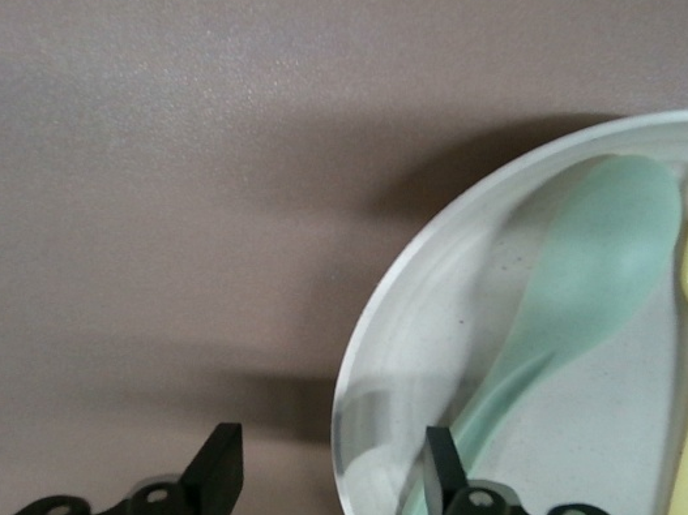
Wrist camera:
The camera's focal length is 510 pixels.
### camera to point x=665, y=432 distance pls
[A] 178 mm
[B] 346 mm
A

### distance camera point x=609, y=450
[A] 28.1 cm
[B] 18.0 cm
B

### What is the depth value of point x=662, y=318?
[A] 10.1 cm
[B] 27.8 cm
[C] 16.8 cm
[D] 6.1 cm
C

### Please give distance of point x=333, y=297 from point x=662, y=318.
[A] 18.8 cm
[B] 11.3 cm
B

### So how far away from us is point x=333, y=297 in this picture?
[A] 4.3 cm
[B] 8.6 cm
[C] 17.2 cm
C

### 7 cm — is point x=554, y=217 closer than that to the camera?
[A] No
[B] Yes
A

